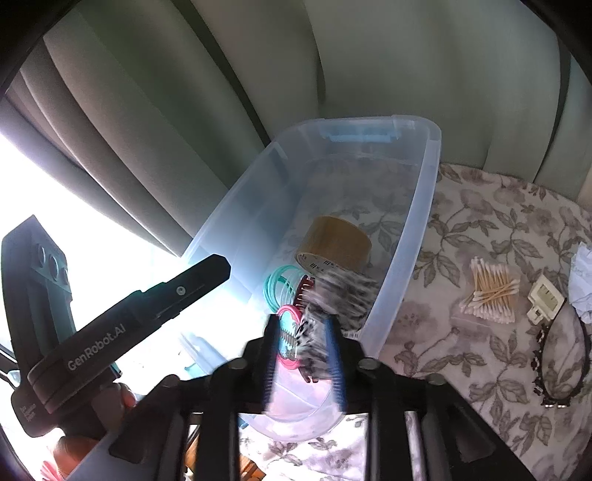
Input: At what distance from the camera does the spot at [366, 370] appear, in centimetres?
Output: 7.6 centimetres
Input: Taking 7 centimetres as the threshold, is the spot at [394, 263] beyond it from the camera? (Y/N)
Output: Y
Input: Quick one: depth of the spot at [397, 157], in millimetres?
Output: 239 millimetres
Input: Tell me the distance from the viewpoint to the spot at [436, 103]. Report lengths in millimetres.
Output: 221 millimetres
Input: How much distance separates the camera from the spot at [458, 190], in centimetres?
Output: 29.8 centimetres
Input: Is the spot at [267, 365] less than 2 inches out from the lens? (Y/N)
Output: N
